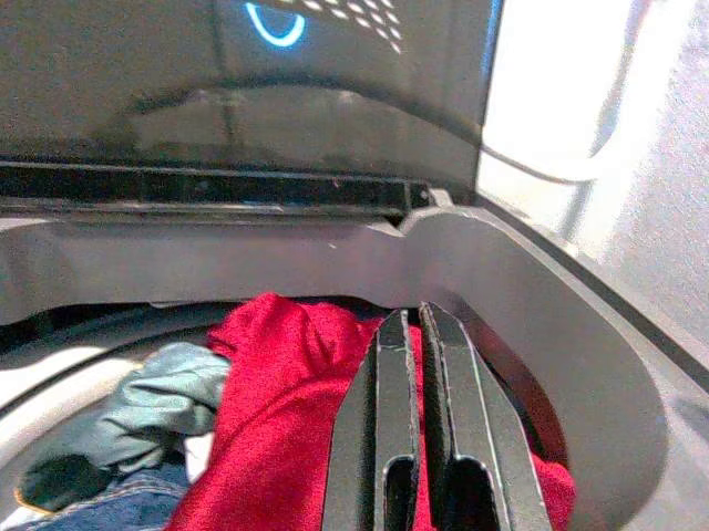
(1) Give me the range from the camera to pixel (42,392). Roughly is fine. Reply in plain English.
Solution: The camera is separated from pixel (42,392) by 33 centimetres.
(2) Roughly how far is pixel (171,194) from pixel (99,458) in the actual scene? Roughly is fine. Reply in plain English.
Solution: The 3D distance between pixel (171,194) and pixel (99,458) comes to 19 centimetres.
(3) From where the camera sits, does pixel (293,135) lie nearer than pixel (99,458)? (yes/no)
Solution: no
